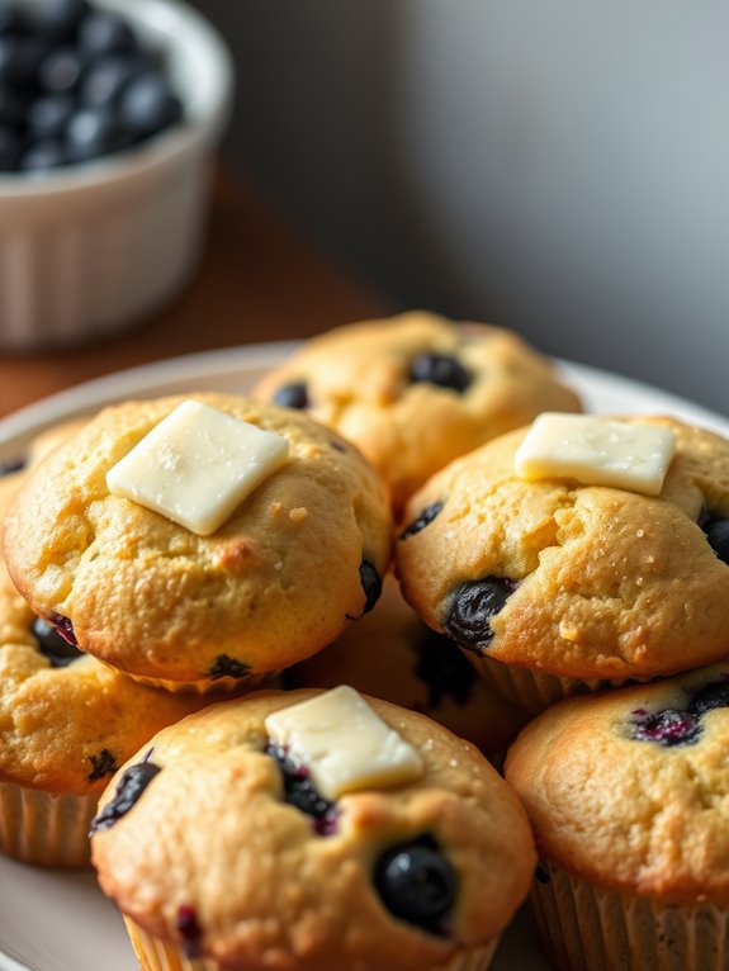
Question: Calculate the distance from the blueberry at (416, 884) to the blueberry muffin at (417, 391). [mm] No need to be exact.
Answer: 144 millimeters.

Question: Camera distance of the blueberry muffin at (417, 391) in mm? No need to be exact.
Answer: 456 millimeters.

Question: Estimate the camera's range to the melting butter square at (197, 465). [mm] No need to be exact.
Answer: 380 millimeters.

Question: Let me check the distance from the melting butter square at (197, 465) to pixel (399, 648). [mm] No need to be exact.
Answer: 59 millimeters.

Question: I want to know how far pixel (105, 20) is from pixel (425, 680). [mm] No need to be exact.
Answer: 276 millimeters.

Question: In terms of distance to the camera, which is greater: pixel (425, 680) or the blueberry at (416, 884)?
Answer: Pixel (425, 680).

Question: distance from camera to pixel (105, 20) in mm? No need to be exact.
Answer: 603 millimeters.

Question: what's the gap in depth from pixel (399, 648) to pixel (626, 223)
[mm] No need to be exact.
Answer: 206 millimeters.

